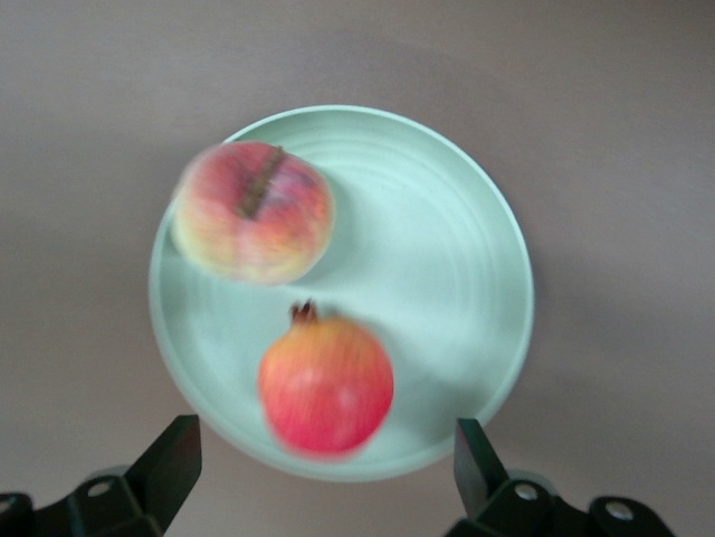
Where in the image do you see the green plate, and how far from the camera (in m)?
(482, 280), 0.262 m

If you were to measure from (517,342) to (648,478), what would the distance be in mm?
141

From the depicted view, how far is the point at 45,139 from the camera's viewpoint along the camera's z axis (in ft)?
0.915

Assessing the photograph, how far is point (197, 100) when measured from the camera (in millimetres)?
265

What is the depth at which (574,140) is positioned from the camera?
24.9cm

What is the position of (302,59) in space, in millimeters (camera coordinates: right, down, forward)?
(-34, -124, 254)

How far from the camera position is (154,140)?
0.894 ft

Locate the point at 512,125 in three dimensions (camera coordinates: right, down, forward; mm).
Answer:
(88, -84, 251)

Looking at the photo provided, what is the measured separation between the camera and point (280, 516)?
31.9cm

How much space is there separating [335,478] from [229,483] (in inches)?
3.64

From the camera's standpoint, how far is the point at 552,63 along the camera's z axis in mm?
242

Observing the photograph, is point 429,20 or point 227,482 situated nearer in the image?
point 429,20

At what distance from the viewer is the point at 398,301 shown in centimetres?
27.3

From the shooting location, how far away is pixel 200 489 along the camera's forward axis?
321 millimetres

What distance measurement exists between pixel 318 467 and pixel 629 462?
0.677ft

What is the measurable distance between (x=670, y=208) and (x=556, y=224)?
0.214 ft

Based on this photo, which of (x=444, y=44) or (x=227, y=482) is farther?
(x=227, y=482)

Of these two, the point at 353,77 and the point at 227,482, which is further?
the point at 227,482
